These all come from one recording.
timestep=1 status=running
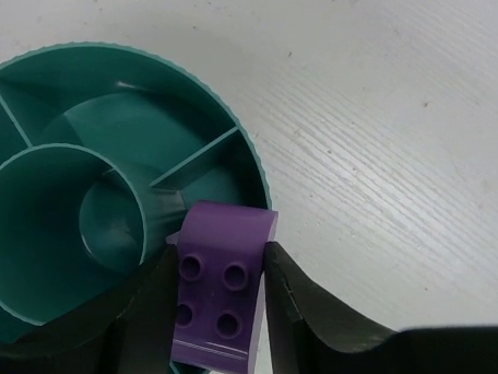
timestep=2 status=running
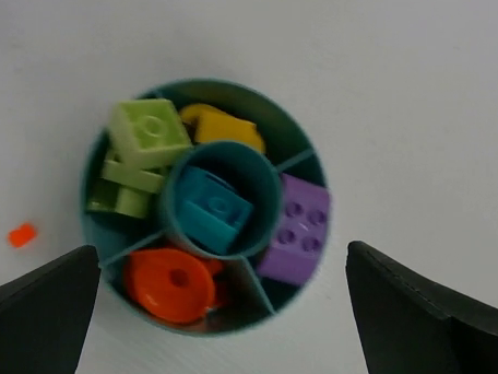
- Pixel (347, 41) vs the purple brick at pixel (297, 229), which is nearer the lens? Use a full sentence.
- Checking pixel (347, 41) against the purple brick at pixel (297, 229), the one with less depth is the purple brick at pixel (297, 229).
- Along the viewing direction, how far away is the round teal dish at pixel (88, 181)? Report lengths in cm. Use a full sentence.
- In camera coordinates, the round teal dish at pixel (88, 181) has a depth of 22.7 cm.
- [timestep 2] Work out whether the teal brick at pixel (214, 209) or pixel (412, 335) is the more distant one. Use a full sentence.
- In terms of distance to the camera, between the teal brick at pixel (214, 209) and pixel (412, 335) the larger belongs to the teal brick at pixel (214, 209).
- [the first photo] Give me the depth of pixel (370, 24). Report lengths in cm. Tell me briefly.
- From the lens, pixel (370, 24) is about 26.5 cm away.
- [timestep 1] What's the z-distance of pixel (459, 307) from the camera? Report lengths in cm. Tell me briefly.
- In camera coordinates, pixel (459, 307) has a depth of 25.9 cm.
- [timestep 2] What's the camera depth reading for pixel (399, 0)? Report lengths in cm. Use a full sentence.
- By my estimate, pixel (399, 0) is 43.7 cm from the camera.
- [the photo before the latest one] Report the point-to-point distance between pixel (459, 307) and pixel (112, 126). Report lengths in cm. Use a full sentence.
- Taking depth into account, pixel (459, 307) and pixel (112, 126) are 23.0 cm apart.
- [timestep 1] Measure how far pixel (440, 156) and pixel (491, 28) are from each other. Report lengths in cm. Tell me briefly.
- The straight-line distance between pixel (440, 156) and pixel (491, 28) is 8.3 cm.
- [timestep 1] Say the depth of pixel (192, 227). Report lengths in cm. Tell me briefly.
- Pixel (192, 227) appears at a camera distance of 15.0 cm.
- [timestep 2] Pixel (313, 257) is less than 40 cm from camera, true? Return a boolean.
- True
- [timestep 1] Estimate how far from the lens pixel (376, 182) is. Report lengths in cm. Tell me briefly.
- From the lens, pixel (376, 182) is about 26.2 cm away.
